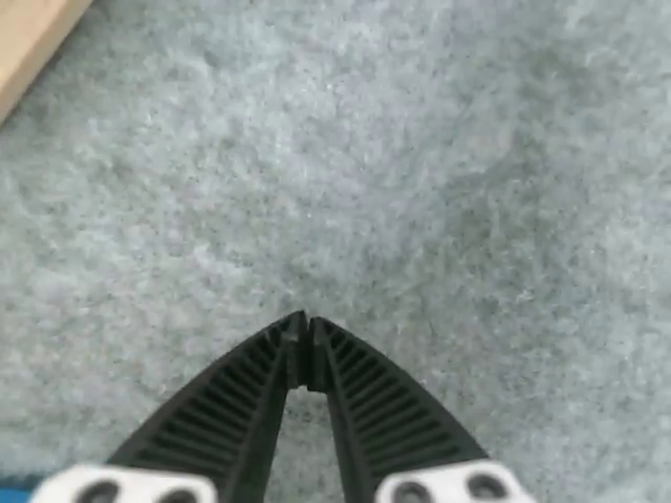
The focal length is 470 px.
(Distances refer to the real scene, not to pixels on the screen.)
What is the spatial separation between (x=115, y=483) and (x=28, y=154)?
0.09m

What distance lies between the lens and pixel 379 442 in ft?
0.28

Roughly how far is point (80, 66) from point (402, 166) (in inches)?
3.38

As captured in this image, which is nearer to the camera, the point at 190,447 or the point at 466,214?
the point at 190,447

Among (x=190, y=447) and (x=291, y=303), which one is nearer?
(x=190, y=447)

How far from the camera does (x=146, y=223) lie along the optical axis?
0.12 metres

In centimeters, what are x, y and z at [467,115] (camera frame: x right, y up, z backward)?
(3.4, 3.8, -13.3)

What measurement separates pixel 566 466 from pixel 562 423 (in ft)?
0.04

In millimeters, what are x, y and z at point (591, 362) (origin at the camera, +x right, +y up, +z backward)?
(75, -33, -144)

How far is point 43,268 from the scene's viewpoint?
0.12 metres

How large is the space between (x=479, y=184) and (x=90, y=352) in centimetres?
11.4

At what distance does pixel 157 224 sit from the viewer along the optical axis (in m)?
0.12

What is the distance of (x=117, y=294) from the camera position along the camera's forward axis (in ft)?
0.40

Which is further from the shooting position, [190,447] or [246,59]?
[246,59]

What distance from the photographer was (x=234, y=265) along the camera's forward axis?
126 mm

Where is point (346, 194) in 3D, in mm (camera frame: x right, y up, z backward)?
(0, 16, -130)

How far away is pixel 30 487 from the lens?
0.396 feet

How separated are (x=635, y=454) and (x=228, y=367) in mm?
132

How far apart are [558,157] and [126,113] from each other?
4.69 inches

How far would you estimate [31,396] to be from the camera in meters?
0.12

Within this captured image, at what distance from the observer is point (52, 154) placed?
0.387ft
